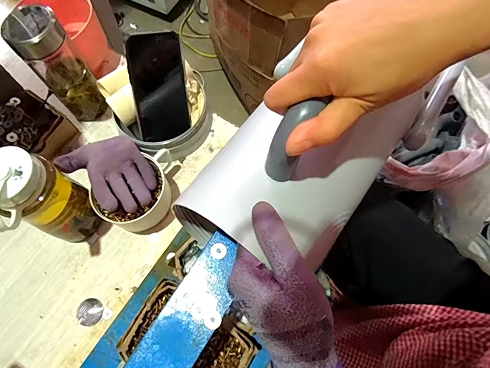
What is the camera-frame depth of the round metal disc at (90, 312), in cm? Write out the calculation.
Edge pixels: (90, 298), (90, 327)
Actual size parallel to the image plane ≈ 4.2 cm
Size in the image = 327 − 298 = 29 px
Focal length ≈ 310 px
Distance = focal length × actual size ÷ size in the image = 310 × 4.2 ÷ 29 = 44.9 cm
